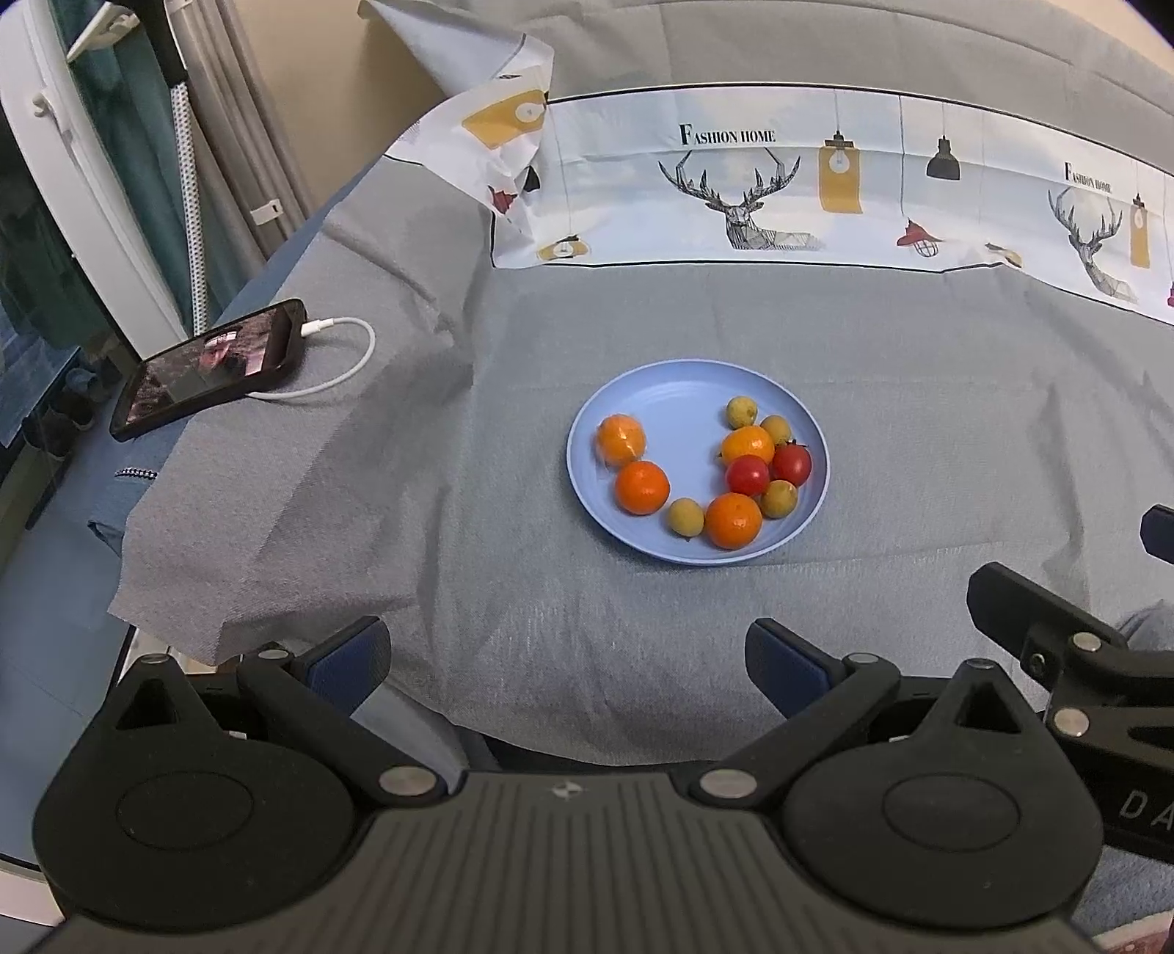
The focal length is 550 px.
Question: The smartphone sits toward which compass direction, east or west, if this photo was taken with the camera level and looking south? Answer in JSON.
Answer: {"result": "east"}

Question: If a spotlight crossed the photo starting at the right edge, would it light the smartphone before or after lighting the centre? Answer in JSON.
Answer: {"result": "after"}

